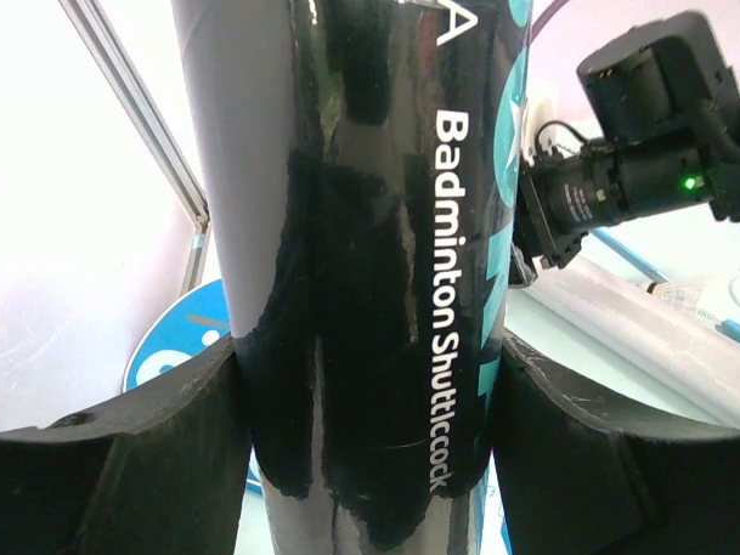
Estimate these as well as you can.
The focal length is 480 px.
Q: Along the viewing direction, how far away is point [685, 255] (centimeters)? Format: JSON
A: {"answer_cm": 54.4}
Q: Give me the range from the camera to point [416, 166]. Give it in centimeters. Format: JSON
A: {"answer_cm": 7.8}
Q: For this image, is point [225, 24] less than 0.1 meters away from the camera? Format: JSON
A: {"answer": true}
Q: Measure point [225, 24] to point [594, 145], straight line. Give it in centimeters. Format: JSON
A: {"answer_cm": 31.6}
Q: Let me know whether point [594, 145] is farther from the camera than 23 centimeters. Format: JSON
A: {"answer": true}
